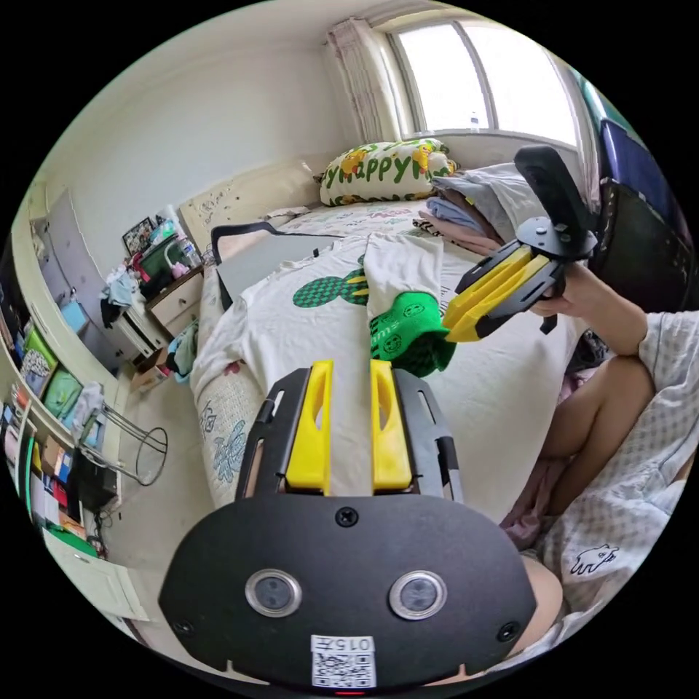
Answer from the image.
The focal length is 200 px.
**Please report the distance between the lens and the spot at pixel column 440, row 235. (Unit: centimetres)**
53.1

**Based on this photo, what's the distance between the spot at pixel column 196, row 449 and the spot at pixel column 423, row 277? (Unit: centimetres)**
116.6

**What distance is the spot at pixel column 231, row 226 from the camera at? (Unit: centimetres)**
111.1

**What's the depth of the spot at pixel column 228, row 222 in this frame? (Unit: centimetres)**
143.9

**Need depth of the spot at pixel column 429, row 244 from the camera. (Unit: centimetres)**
46.0

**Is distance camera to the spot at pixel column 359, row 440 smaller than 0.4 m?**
yes

